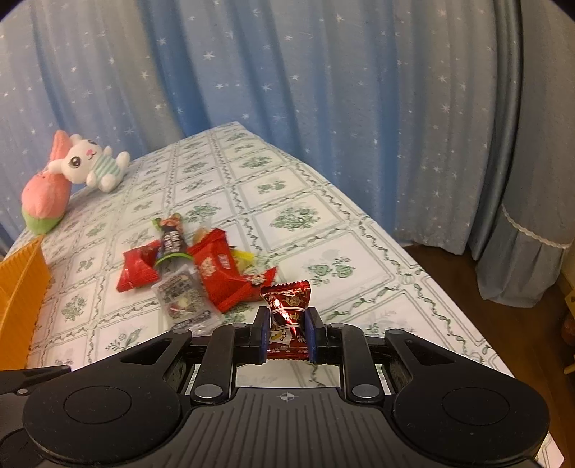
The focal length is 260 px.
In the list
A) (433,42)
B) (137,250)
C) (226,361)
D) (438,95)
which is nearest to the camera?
(226,361)

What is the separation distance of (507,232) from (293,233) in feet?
3.25

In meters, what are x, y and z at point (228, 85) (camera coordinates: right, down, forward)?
(-0.172, -0.478, 0.673)

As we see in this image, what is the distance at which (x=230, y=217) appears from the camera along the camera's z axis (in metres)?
0.33

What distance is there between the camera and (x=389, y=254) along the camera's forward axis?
233mm

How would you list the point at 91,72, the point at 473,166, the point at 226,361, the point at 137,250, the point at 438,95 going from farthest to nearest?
the point at 473,166 > the point at 438,95 > the point at 91,72 > the point at 137,250 > the point at 226,361

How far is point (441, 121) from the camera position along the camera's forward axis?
2.646 ft

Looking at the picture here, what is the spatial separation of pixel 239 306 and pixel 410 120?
0.94 metres

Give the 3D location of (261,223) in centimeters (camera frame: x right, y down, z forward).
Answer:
(-3.0, -2.9, 30.7)

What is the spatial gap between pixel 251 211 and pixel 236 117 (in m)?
0.56

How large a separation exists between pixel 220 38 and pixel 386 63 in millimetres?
505

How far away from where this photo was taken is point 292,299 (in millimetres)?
139

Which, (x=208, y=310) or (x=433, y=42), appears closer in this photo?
(x=208, y=310)

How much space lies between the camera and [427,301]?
0.618ft

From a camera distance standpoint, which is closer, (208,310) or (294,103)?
(208,310)

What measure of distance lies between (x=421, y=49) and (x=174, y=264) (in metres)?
0.98

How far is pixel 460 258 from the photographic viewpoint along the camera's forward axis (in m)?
1.14

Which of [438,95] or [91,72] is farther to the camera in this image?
[438,95]

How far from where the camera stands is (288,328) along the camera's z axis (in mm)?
129

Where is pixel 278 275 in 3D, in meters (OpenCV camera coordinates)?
(-0.007, 0.024, 0.243)

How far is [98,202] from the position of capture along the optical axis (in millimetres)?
492

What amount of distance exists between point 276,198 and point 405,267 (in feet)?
0.61

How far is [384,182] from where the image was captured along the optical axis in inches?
36.00
